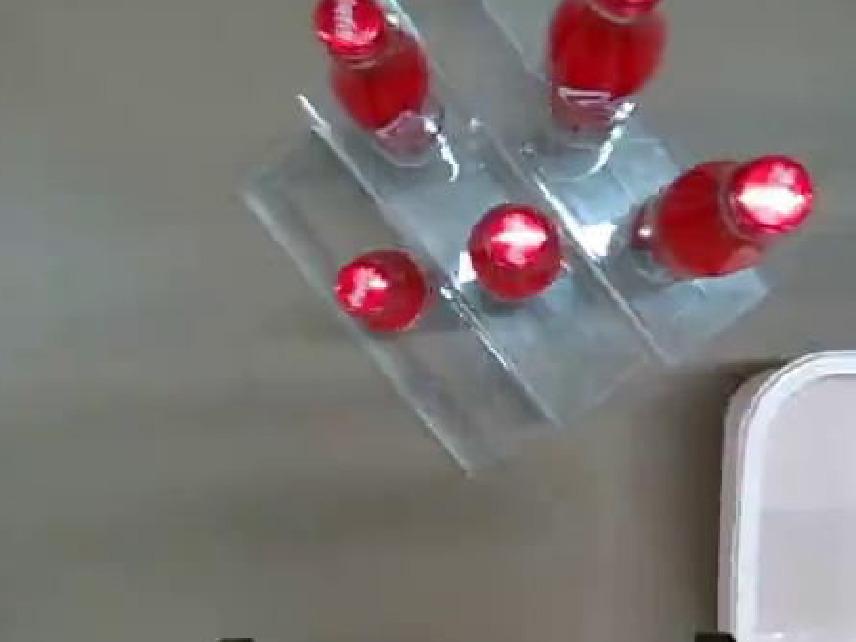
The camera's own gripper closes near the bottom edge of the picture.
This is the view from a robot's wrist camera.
Q: How much should the hand move in the plane normal to the approach direction to point right at the Coca-Cola bottle at (379, 71)?
A: 5.9 centimeters left, then 17.5 centimeters up.
Q: What advance is still needed to bring the fingertips level with the Coca-Cola bottle at (379, 71)?
A: Approximately 20.6 centimeters.
